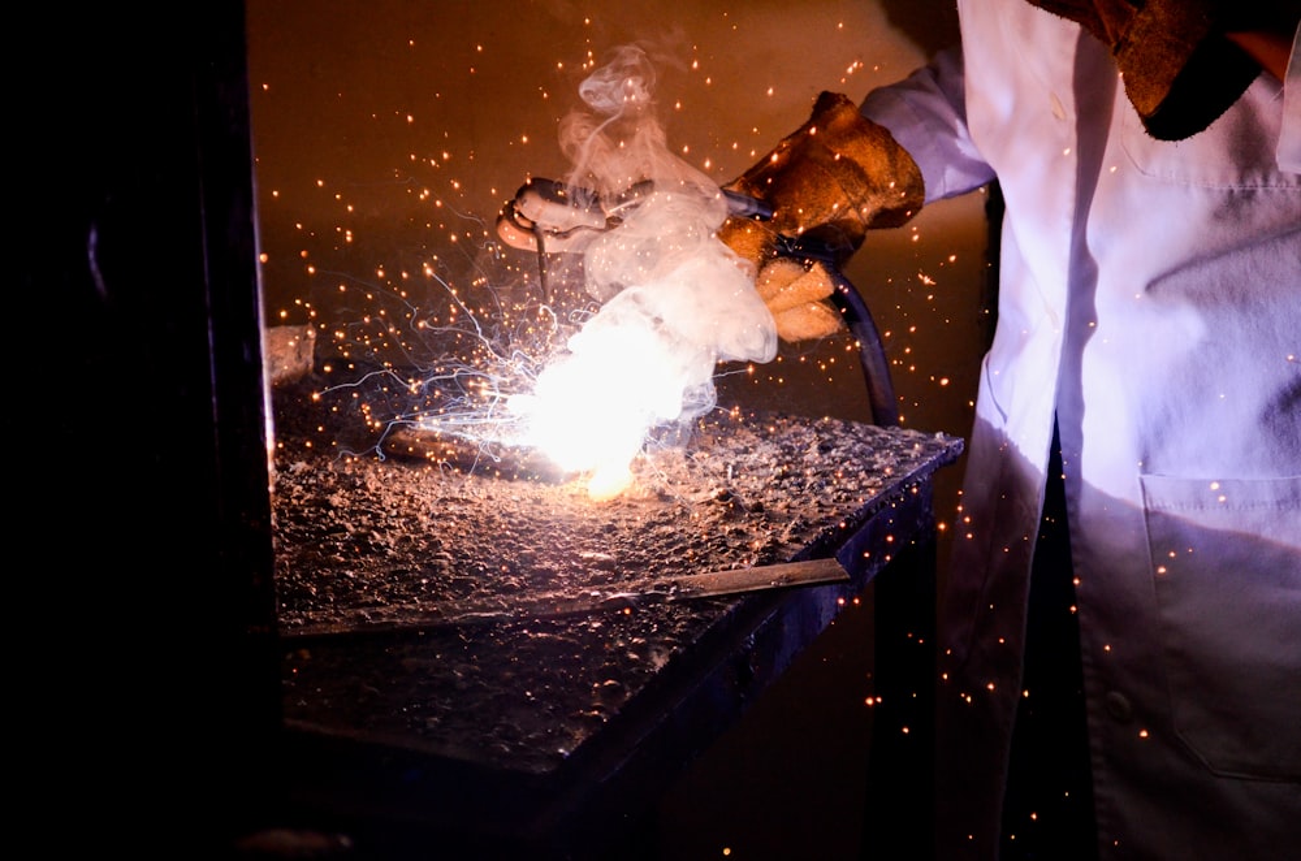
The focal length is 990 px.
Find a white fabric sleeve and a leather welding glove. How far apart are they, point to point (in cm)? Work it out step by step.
White fabric sleeve: at (933, 125), depth ≈ 95.1 cm
Leather welding glove: at (820, 210), depth ≈ 87.2 cm
Offset in the image plane ≈ 15.7 cm
Depth offset = 95.1 − 87.2 = 7.9 cm
Straight-line distance = √(offset in the image plane² + depth offset²) = √(15.7² + 7.9²) = 17.6 cm
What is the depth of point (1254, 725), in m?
0.708
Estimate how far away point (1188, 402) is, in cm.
74.1
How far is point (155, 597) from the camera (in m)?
0.350
